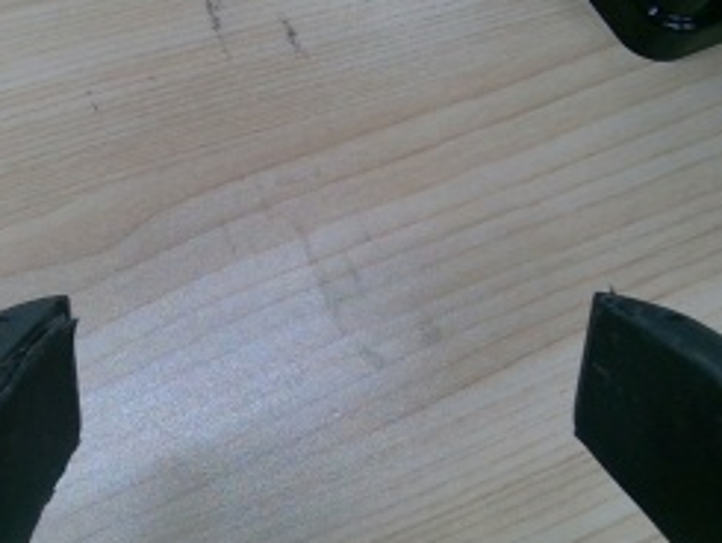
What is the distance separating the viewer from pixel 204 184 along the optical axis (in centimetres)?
17.3

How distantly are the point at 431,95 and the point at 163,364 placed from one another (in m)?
0.109

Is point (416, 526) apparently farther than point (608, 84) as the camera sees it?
No

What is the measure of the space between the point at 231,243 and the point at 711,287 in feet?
0.414

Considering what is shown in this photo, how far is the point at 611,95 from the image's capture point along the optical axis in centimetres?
20.3

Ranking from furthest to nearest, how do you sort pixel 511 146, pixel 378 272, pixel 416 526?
pixel 511 146 → pixel 378 272 → pixel 416 526

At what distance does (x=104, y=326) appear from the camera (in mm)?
154

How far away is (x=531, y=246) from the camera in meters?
0.180

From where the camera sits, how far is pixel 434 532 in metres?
0.148

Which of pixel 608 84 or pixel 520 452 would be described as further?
pixel 608 84

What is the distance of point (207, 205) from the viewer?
171mm

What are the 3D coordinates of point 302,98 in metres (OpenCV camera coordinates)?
(-0.018, -0.050, 0.188)

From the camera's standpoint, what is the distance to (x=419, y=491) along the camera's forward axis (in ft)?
0.495

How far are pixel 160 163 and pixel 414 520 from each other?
0.113 metres

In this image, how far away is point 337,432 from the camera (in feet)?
0.502

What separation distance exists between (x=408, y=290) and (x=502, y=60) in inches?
3.21

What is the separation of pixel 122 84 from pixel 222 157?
4.0cm

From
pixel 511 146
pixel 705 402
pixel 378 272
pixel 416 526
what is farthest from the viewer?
pixel 511 146

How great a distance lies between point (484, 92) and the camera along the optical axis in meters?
0.198

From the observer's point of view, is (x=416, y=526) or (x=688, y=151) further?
(x=688, y=151)

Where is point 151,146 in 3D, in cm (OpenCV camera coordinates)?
(-5.9, -3.6, 17.6)

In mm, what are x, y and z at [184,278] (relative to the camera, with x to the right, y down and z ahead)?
(-46, 2, 162)
